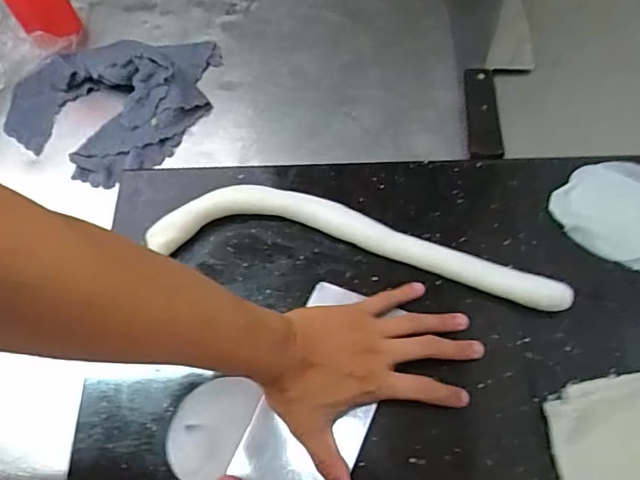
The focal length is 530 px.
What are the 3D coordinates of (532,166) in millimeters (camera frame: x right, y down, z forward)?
(213, -73, 531)

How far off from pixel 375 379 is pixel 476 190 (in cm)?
21.9

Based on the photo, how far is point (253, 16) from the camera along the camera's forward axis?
2.183ft

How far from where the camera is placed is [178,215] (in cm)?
49.5

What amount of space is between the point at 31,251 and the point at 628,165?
531mm

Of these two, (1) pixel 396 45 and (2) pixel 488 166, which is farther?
(1) pixel 396 45

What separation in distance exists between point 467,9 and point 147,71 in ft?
1.27

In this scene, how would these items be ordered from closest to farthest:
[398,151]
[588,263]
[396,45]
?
[588,263]
[398,151]
[396,45]

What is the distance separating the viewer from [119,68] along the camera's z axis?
0.59m

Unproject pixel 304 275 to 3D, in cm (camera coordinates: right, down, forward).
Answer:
(-1.4, 3.3, 49.3)

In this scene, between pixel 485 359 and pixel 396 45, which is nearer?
pixel 485 359

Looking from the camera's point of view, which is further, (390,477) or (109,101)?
(109,101)

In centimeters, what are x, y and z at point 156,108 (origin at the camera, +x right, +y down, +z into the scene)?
(-17.7, -14.2, 57.3)

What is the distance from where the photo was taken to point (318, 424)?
410 millimetres

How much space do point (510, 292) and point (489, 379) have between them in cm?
7.8

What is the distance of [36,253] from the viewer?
0.693 ft

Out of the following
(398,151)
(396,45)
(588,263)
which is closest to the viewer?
(588,263)

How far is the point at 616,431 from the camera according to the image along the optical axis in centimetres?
41.9

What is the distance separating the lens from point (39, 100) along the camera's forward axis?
23.75 inches

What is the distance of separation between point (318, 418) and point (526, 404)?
0.573 ft

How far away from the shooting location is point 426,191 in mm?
521

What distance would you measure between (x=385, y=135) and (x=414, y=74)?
3.69 inches

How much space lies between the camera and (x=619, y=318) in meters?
0.47
